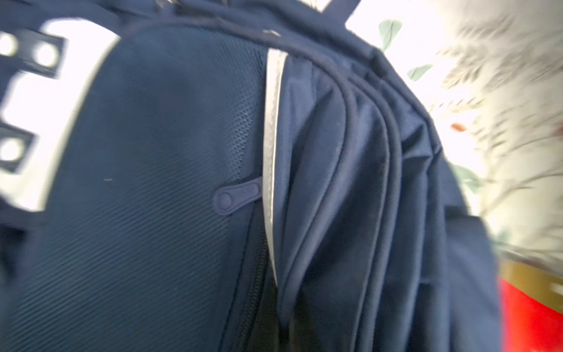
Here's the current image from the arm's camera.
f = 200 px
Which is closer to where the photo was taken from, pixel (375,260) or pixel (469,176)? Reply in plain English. Pixel (375,260) is closer to the camera.
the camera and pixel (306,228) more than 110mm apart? no
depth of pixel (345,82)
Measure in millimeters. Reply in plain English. About 89mm.
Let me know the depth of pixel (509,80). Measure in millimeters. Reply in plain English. It's roughly 139mm from the lens.
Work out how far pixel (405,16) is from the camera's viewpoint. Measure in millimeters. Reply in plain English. 156mm from the camera.
